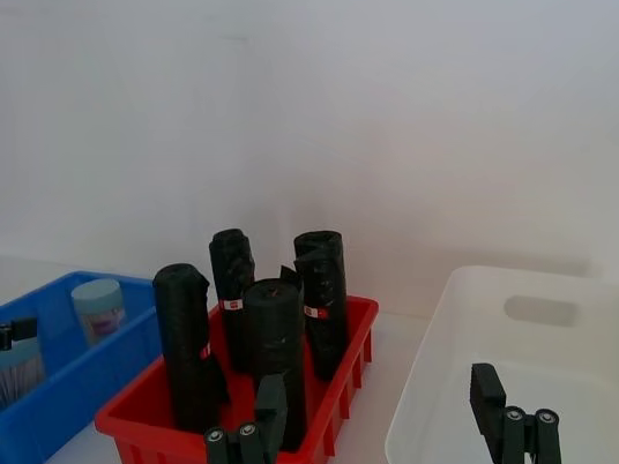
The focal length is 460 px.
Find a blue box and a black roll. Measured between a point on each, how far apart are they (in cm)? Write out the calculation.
Blue box: at (86, 374), depth ≈ 42.5 cm
Black roll: at (319, 249), depth ≈ 43.1 cm
Offset in the image plane ≈ 24.9 cm
Depth offset = 43.1 − 42.5 = 0.6 cm
Distance = √(offset in the image plane² + depth offset²) = √(24.9² + 0.6²) = 24.9 cm
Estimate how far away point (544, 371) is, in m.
0.498
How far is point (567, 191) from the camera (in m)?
0.508
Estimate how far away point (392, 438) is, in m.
0.276
